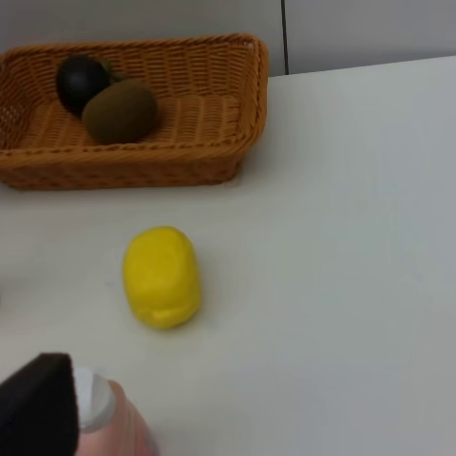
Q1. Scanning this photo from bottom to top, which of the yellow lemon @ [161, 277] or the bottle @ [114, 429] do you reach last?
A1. the yellow lemon

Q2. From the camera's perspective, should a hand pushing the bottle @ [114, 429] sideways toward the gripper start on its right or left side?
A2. left

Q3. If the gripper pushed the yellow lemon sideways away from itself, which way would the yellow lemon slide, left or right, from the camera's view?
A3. left

